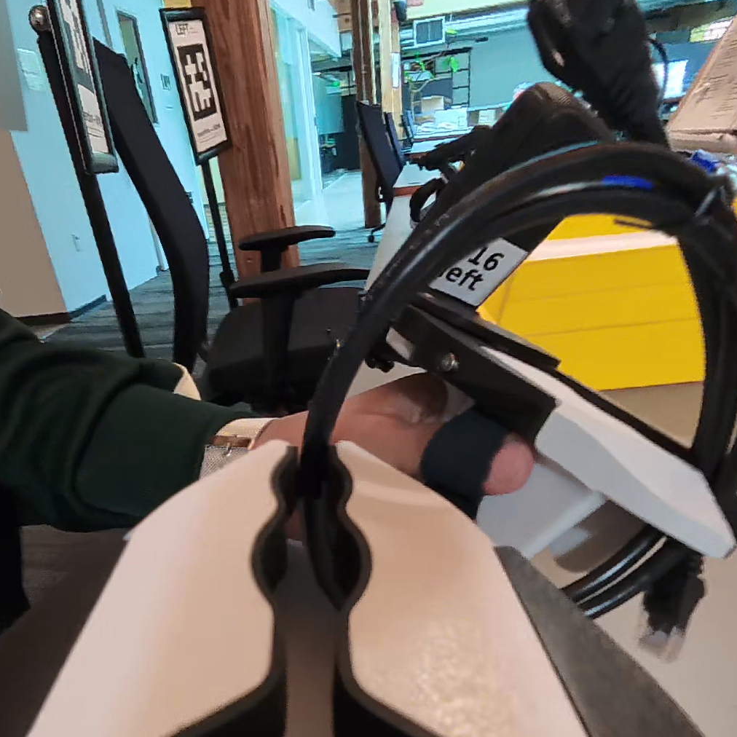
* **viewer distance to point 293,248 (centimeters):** 189.6
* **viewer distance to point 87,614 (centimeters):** 7.3
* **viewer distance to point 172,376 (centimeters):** 34.8
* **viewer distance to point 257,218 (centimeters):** 185.3
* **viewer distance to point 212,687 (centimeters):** 6.4
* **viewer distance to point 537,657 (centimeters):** 7.3
